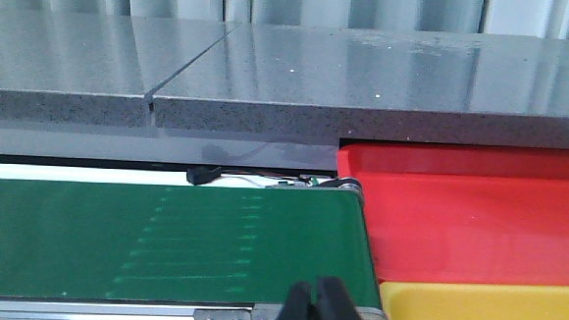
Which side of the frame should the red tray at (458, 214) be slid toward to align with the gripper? left
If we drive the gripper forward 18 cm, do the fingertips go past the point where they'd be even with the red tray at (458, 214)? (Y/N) N
